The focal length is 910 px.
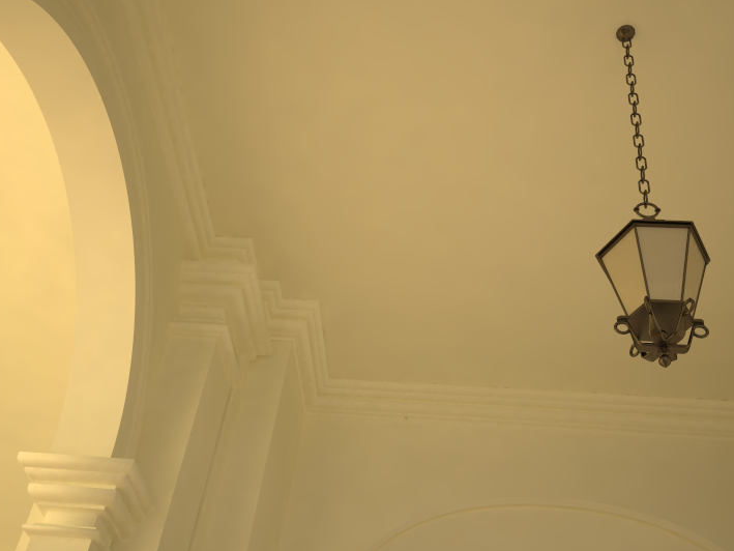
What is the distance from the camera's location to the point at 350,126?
6196 mm

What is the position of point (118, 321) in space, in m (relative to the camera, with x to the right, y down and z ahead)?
(-1.51, 0.28, 5.51)

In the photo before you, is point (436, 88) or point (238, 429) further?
point (238, 429)

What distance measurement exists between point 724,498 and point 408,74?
4270 millimetres

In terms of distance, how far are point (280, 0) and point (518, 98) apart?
5.19ft

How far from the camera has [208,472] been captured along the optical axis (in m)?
6.23

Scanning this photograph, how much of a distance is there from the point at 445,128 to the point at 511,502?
3.19m

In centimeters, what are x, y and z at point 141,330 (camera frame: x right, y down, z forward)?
(-141, 35, 566)

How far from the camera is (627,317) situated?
3.91 metres

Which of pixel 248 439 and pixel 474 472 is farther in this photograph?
pixel 474 472

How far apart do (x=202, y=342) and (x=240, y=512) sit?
123 centimetres

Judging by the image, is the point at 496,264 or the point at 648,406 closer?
the point at 496,264

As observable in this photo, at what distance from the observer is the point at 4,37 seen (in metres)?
4.63

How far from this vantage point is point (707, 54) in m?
5.57

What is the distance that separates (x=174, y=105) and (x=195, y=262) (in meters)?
1.14

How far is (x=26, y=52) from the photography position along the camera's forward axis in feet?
15.5

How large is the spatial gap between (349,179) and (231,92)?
1.00 metres

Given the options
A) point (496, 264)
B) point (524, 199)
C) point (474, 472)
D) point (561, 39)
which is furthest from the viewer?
point (474, 472)

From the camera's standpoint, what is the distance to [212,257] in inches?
276

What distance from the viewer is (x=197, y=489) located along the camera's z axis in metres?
5.97

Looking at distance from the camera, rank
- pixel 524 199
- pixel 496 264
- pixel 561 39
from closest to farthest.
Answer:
pixel 561 39
pixel 524 199
pixel 496 264

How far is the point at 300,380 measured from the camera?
774 centimetres

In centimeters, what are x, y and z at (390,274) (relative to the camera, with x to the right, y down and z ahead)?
(18, 0, 710)
